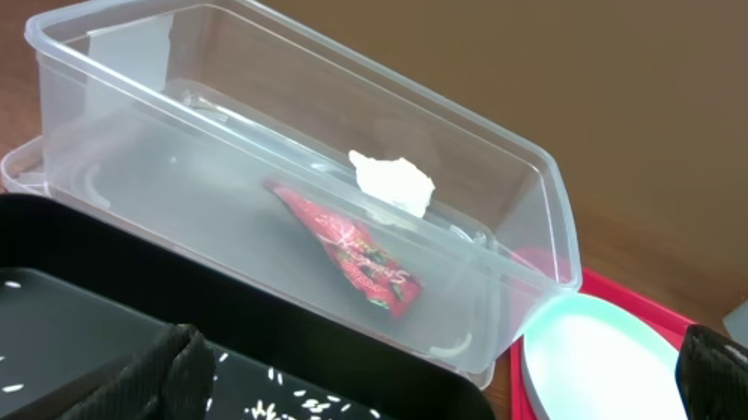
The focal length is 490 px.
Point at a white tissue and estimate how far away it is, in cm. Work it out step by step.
Pixel: (392, 182)
Opposite edges: (351, 160), (430, 196)
Apparent span = √((430 - 351)² + (196 - 160)²) = 87 px
Actual span ≈ 6.8 cm
Distance = focal length × actual span / apparent span = 490 × 6.8 / 87 = 38.3 cm
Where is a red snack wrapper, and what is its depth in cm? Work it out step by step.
Pixel: (376, 275)
Opposite edges: (294, 192), (409, 306)
Apparent span = √((409 - 294)² + (306 - 192)²) = 162 px
Actual span ≈ 9.3 cm
Distance = focal length × actual span / apparent span = 490 × 9.3 / 162 = 28.1 cm
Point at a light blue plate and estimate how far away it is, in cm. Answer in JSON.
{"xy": [597, 357], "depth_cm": 38.5}
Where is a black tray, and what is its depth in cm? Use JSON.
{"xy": [108, 287], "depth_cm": 24.5}
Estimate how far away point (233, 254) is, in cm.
27.8
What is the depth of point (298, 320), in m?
0.250
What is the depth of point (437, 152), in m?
0.422
